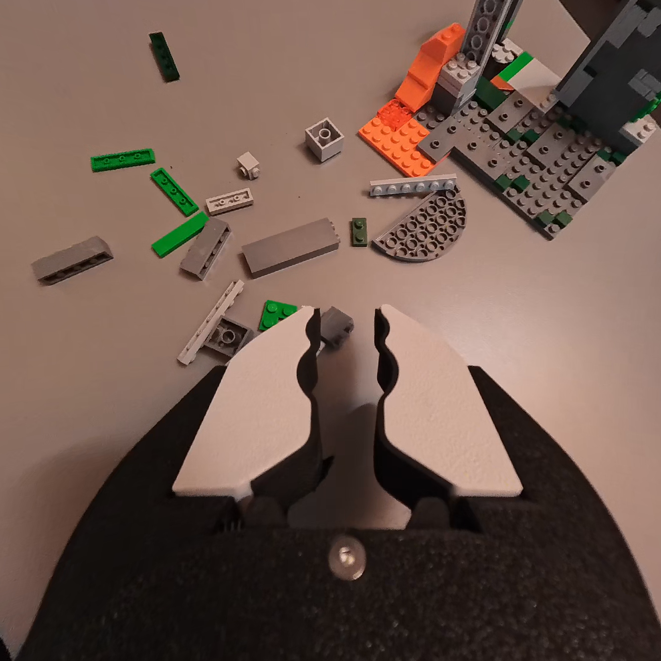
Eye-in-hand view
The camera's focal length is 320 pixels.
**What is the distance between the camera and the long grey brick @ column 292, row 246? Answer in a sentence.**
The distance from the camera to the long grey brick @ column 292, row 246 is 6.7 inches.

**Work out how far the grey half-round plate @ column 425, row 230 is from the long grey brick @ column 292, row 246. Answer in a sentence.**
The grey half-round plate @ column 425, row 230 and the long grey brick @ column 292, row 246 sit about 3.0 inches from each other.

**Which is the far one, the spot at pixel column 51, row 94 or the spot at pixel column 126, row 375? Answer in a sentence.**
Seen from the camera, of the spot at pixel column 51, row 94 and the spot at pixel column 126, row 375 the further one is the spot at pixel column 51, row 94.

**depth from camera for the grey half-round plate @ column 425, row 230
Answer in a sentence.**
Seen from the camera, the grey half-round plate @ column 425, row 230 lies at a depth of 7.1 inches.

**quick q: the spot at pixel column 182, row 304 farther from cam than the spot at pixel column 382, row 13? Yes or no?**
No.

**Next: the spot at pixel column 197, row 406 or the spot at pixel column 466, row 45, which is closer to the camera? Answer in a sentence.**
Checking the spot at pixel column 197, row 406 against the spot at pixel column 466, row 45, the one with less depth is the spot at pixel column 197, row 406.

**Are the camera and the spot at pixel column 87, row 644 separated by more than 1.2 inches? Yes or no?**
Yes.

